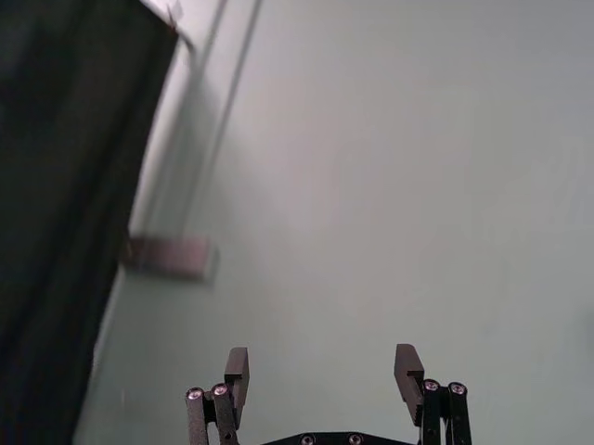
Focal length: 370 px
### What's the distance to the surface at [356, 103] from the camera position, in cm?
Its depth is about 88.7 cm.

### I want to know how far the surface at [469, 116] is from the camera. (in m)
0.781 m, roughly.

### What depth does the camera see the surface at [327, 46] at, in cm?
97.7 cm.

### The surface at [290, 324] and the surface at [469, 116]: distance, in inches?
23.1 in

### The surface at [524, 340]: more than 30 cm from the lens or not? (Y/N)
Y

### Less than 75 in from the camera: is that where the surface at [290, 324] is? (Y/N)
Y

